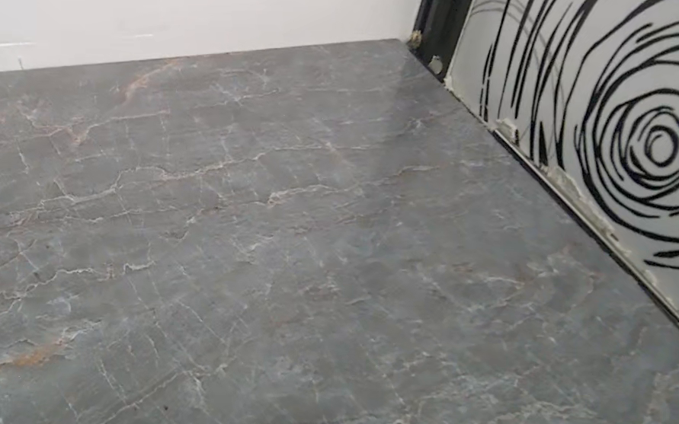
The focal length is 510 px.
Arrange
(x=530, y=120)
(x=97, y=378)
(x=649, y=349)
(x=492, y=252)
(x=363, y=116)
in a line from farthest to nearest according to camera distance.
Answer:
1. (x=530, y=120)
2. (x=363, y=116)
3. (x=492, y=252)
4. (x=649, y=349)
5. (x=97, y=378)

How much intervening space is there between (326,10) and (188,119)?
191 mm

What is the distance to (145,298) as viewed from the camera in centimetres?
23.0

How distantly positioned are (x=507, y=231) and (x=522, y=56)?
0.630ft

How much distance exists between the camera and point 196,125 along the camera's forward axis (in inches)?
13.58

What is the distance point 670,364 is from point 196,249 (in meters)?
0.209

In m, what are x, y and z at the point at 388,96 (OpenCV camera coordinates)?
(0.029, -0.078, 0.409)

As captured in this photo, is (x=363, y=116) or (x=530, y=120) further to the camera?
(x=530, y=120)

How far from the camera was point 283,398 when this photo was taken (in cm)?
21.0

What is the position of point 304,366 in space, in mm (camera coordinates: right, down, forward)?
(-16, 62, 224)

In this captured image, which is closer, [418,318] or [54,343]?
[54,343]

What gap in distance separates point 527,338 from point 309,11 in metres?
0.325

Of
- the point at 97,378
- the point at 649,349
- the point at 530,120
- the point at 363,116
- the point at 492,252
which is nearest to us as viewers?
the point at 97,378

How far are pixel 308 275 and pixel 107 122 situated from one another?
0.594ft

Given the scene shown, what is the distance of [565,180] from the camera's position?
1.414 ft

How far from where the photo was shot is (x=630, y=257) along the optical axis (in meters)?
0.389

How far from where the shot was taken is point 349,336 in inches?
9.51

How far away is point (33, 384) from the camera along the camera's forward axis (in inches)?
7.25

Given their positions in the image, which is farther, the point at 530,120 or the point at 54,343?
the point at 530,120

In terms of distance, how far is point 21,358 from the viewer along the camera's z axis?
0.192 m

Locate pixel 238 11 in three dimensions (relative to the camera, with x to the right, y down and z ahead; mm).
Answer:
(-90, -164, 453)

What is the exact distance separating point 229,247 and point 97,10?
268 mm

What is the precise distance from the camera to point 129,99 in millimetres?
359
